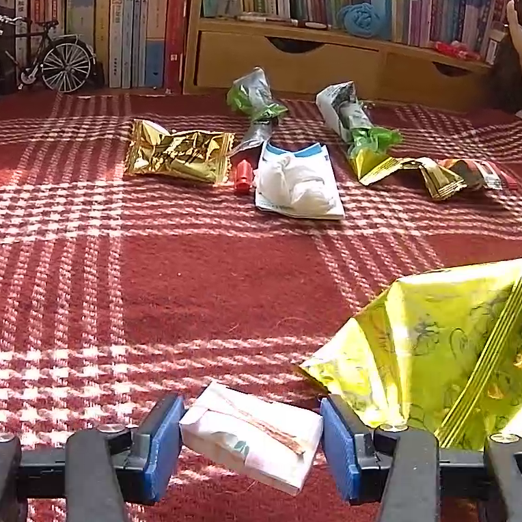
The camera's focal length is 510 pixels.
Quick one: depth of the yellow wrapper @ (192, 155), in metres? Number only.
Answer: 0.346
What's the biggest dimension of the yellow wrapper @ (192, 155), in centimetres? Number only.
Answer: 7.2
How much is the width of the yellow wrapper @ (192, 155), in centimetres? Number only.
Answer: 3.2
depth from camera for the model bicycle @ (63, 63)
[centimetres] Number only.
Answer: 53.0
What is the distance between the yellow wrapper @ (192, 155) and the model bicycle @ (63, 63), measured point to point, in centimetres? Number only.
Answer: 30.8
